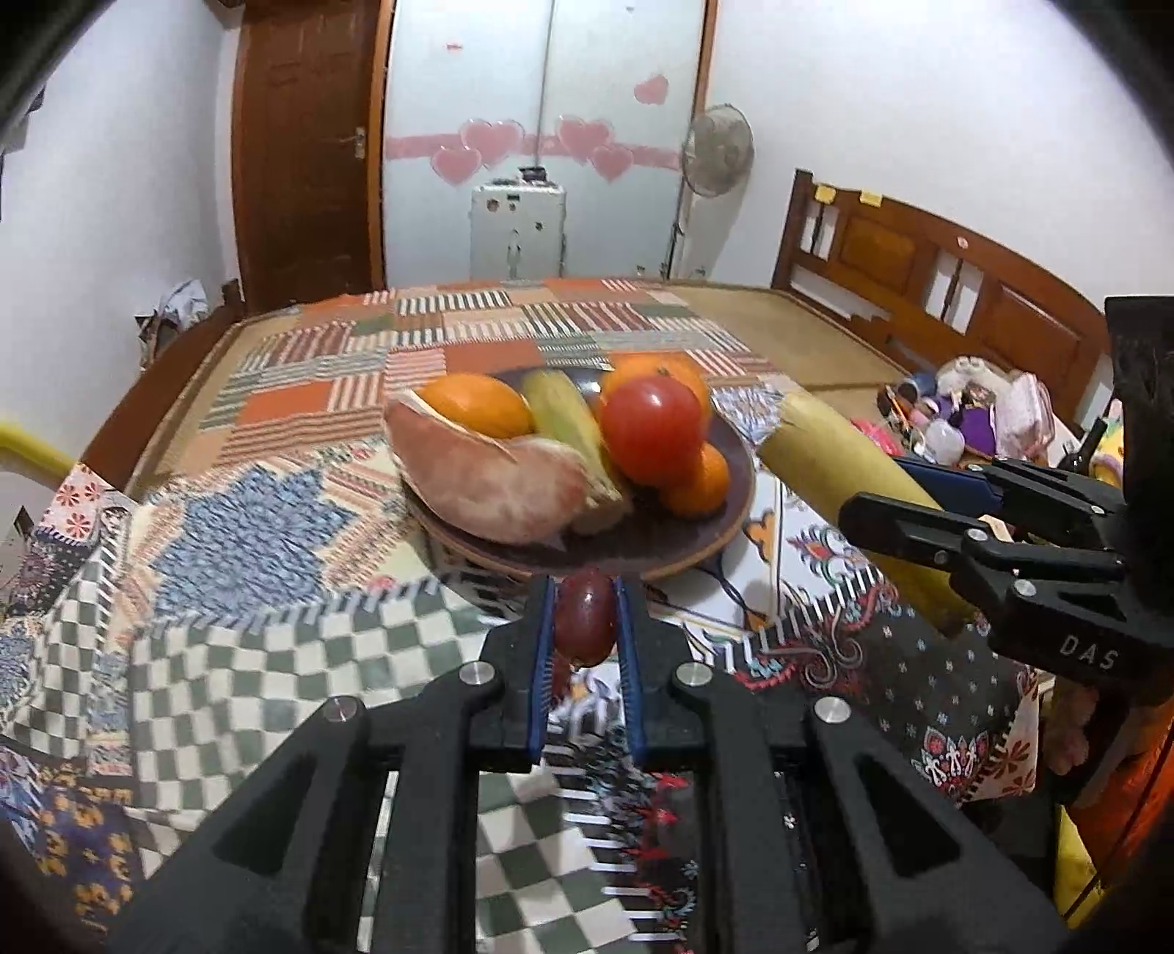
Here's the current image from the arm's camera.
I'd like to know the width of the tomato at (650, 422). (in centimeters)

4.4

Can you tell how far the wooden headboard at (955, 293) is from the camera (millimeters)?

907

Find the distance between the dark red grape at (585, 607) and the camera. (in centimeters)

11.5

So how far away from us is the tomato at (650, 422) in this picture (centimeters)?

18.1

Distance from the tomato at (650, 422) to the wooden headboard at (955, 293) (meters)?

1.369

